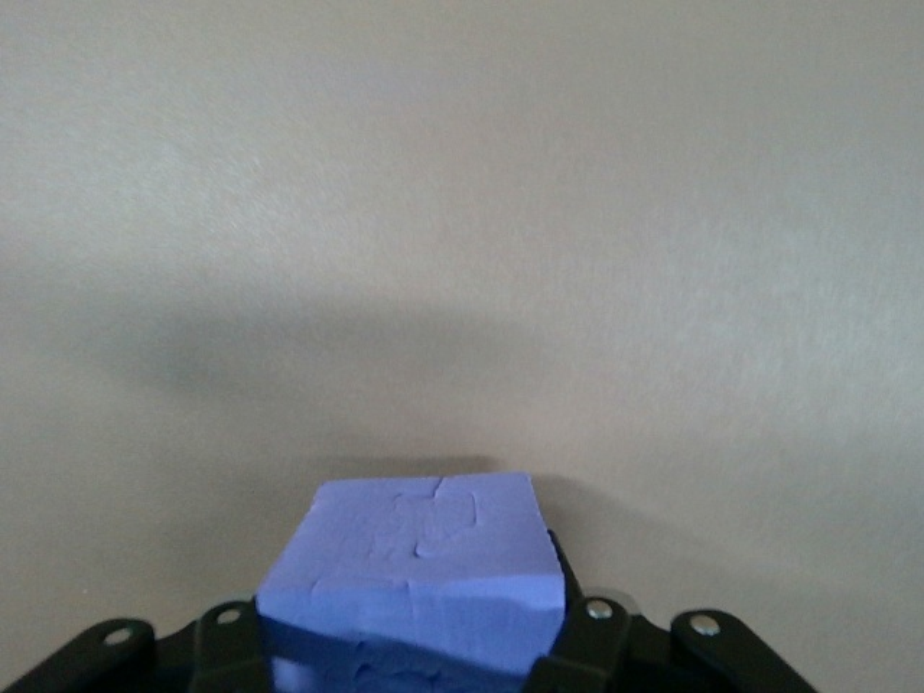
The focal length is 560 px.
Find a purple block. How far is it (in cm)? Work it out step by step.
Pixel: (409, 585)
Endpoints: (260, 586), (563, 581)
Apparent span = √((563 - 260)² + (586 - 581)²) = 303 px
Real span ≈ 6.3 cm
Depth = focal length · real span / apparent span = 560 · 6.3 / 303 = 11.6 cm
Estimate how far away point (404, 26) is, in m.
0.182
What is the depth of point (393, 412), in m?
0.190
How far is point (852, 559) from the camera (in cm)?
17.4
